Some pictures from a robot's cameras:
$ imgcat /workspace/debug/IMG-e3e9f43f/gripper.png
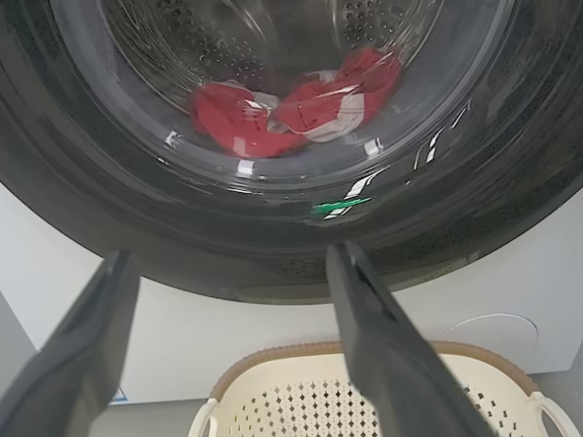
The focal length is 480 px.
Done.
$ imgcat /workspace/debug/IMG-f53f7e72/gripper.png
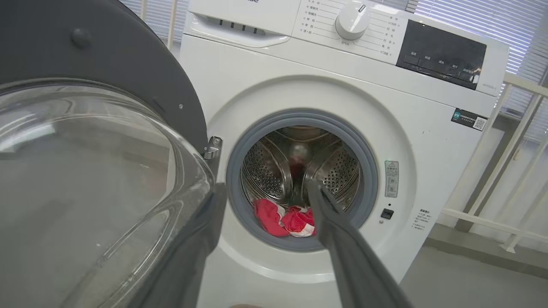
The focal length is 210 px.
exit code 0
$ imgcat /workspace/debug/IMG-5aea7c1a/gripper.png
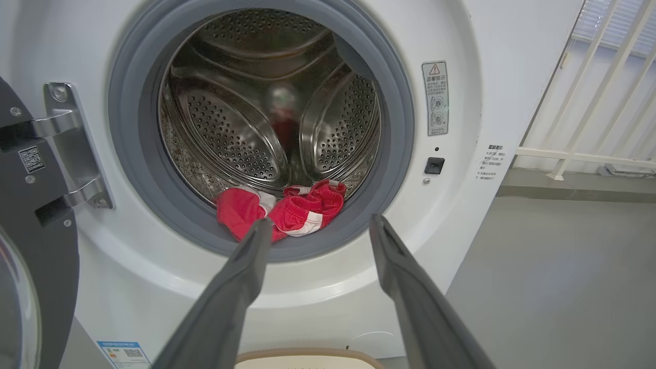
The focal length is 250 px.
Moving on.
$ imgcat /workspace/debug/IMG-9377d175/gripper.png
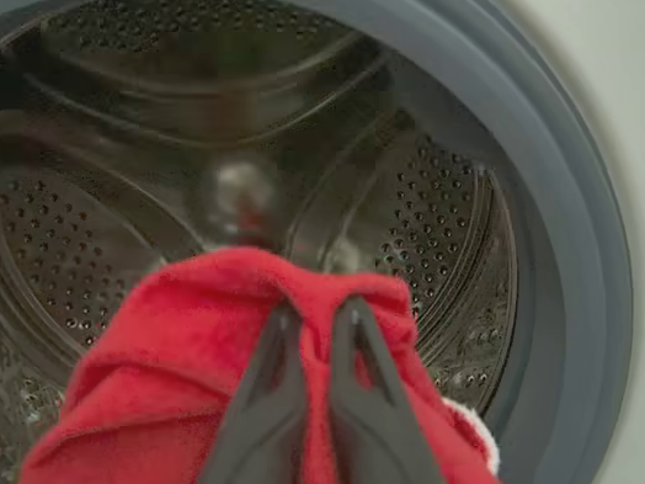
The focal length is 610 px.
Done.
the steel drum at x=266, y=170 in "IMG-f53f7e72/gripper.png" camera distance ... 30.1 in
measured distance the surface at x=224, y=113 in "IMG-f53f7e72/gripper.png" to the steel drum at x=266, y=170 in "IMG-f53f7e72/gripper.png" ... 15.5 in
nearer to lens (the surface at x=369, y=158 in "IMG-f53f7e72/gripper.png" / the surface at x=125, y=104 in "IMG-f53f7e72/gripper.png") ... the surface at x=125, y=104 in "IMG-f53f7e72/gripper.png"
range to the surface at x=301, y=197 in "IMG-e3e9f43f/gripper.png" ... 14.6 in
